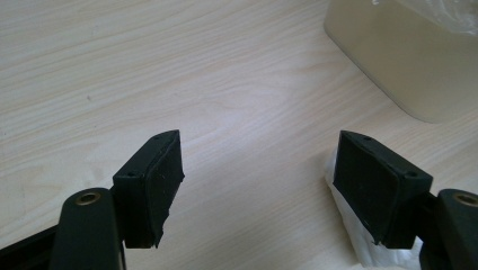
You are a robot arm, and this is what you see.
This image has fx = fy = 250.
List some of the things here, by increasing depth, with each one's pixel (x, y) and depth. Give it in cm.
white tissue: [369, 254], 13.3 cm
beige plastic bin: [430, 71], 15.8 cm

